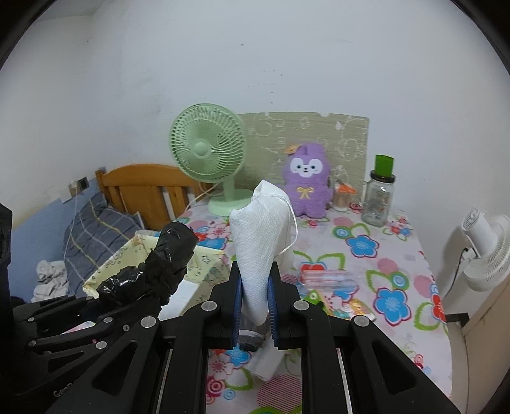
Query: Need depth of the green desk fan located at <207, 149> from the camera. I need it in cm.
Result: Depth: 43.9 cm.
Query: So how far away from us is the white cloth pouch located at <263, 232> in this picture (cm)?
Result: 10.0 cm or so.
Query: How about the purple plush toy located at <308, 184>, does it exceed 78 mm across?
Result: yes
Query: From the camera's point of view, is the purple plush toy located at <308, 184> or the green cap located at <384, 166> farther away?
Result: The purple plush toy is further.
